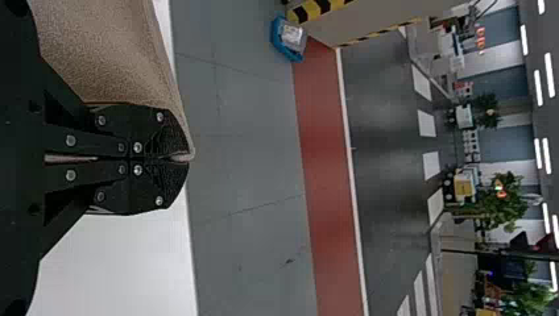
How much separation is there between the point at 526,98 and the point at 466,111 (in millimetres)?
1107

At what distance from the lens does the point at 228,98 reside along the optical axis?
1.629 m

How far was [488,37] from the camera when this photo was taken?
6323mm

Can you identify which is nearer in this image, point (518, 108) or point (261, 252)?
point (261, 252)

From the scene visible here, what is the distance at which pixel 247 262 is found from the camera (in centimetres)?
158.7

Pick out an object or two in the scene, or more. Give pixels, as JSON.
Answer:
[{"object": "towel", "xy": [112, 53]}]

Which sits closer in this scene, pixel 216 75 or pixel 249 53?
pixel 216 75

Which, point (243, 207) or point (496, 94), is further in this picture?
point (496, 94)

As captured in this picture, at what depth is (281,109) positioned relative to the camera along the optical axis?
2.036 m

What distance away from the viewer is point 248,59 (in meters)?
1.808

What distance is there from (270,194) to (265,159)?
0.221 metres

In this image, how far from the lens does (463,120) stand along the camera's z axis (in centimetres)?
661.3

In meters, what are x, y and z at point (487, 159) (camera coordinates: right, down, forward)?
(4.627, 0.072, 6.457)

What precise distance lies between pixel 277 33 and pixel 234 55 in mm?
420

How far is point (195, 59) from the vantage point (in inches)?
57.89

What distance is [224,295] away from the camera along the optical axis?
143.9 centimetres

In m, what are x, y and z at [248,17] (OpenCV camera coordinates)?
(-0.229, -0.905, 1.852)

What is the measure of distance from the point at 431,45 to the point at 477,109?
2.567 meters
